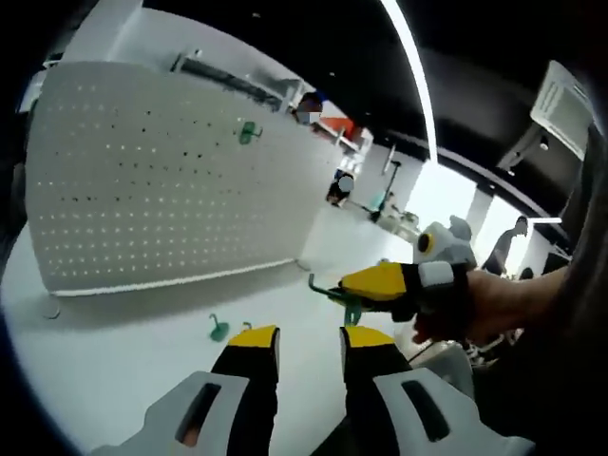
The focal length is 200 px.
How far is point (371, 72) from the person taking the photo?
2.241 m

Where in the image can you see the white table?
(142, 380)

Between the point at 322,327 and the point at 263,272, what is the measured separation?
0.214 m

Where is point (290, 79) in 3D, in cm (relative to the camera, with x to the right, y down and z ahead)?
(-25.4, -228.2, 237.6)

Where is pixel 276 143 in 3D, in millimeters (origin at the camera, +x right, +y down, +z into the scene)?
(-61, -178, 378)

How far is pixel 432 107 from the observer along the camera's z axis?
8.061 ft

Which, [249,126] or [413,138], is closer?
[249,126]

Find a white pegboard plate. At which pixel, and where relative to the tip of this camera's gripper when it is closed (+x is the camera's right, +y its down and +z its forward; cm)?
(161, 199), offset (-22.8, -10.2, 13.3)

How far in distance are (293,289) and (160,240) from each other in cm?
33.5

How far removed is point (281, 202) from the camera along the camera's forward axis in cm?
47.6

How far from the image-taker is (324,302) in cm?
49.4

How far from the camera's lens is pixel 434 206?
461.8 centimetres

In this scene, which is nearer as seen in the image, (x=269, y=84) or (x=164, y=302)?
(x=164, y=302)

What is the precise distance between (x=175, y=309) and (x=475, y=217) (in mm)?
6064

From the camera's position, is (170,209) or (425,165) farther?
(425,165)

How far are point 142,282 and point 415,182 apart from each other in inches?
229.77

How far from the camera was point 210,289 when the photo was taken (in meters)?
0.377

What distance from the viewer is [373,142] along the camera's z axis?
5090 mm

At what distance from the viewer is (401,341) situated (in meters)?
0.431

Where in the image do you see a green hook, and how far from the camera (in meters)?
[350,308], 0.149 meters
